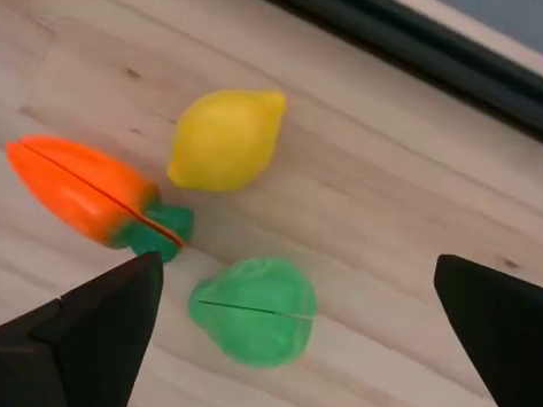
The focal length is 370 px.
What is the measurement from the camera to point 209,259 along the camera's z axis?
0.20 metres

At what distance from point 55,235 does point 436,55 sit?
0.21 m

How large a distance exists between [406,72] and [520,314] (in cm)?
14.9

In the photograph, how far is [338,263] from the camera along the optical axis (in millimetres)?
197

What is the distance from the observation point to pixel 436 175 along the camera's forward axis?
0.651ft

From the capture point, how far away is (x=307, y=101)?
195 mm

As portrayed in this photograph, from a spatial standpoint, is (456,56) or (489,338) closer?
(489,338)

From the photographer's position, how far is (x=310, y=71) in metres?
0.20

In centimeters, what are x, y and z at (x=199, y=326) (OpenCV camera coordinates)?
(-3.4, 5.8, 17.6)

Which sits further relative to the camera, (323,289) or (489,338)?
(323,289)

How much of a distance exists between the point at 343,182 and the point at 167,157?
9.3 cm

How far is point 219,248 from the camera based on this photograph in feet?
0.64

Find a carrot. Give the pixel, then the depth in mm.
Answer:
(91,203), 159 mm

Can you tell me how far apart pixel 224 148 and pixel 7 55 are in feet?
0.43

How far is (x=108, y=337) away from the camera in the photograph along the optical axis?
0.243ft

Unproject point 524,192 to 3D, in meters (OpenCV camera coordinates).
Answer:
(0.133, -0.006, 0.200)

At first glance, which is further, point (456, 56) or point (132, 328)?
point (456, 56)

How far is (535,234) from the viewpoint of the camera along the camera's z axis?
20.1 cm
